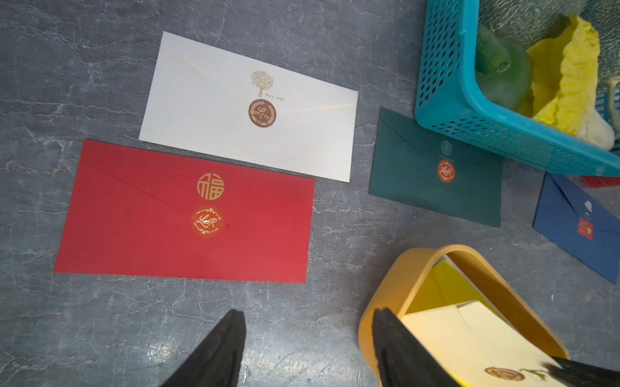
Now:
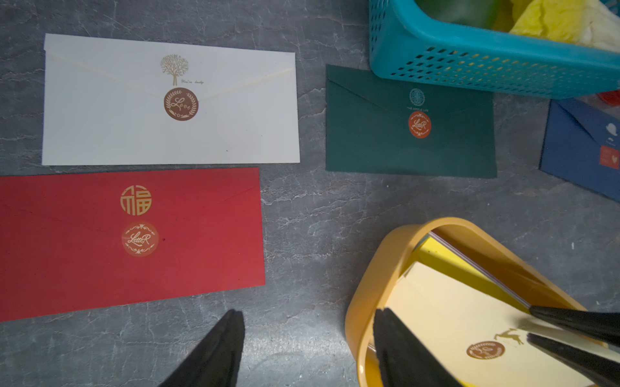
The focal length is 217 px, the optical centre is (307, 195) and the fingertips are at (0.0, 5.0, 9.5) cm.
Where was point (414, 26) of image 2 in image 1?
[474, 101]
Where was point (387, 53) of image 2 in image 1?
[434, 110]
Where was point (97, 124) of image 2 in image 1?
[191, 114]
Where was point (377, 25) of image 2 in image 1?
[430, 87]
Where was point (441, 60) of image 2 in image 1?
[477, 126]
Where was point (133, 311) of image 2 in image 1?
[188, 286]
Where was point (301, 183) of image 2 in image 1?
[347, 200]
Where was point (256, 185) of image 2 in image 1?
[310, 194]
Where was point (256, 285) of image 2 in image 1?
[297, 282]
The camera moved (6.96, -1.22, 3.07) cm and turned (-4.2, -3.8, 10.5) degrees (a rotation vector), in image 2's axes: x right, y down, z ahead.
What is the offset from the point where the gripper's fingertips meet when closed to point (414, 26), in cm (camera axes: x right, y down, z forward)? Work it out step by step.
Match in image 1: (474, 101)
Lens distortion: small
Corrected for the turn = (474, 101) rotated by (4.2, 3.8, -10.5) degrees = (482, 42)
Shift in x = 482 - 414 = 68 px
Pixels from centre = 482 - 307 = 175 px
Depth = (focal length * move right - pixels from centre * move ahead) / shift = (217 * 6.96 - 175 * 3.07) / 68 = (1510.32 - 537.25) / 68 = 973.07 / 68 = 14.3 cm
Right of the camera ≈ 7.1 cm
Down from the camera ≈ -10.4 cm
From the fingertips = (right, down, depth) - fingertips = (7.1, -10.4, 14.3) - (0.0, 5.0, 9.5) = (7.1, -15.4, 4.8) cm
Is that point where the fingertips would close? no
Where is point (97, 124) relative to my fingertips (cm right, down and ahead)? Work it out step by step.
Match in image 1: (191, 114)
Lens distortion: small
Corrected for the turn = (191, 114) rotated by (4.2, 3.8, -10.5) degrees = (192, 120)
Shift in x = 192 - 97 = 95 px
Pixels from centre = 192 - 307 = -115 px
Depth = (focal length * move right - pixels from centre * move ahead) / shift = (217 * 6.96 - (-115) * 3.07) / 95 = (1510.32 - (-353.05)) / 95 = 1863.37 / 95 = 19.6 cm
Right of the camera ≈ -19.0 cm
Down from the camera ≈ -6.1 cm
From the fingertips = (right, down, depth) - fingertips = (-19.0, -6.1, 19.6) - (0.0, 5.0, 9.5) = (-19.0, -11.1, 10.1) cm
Is that point where the fingertips would close? no
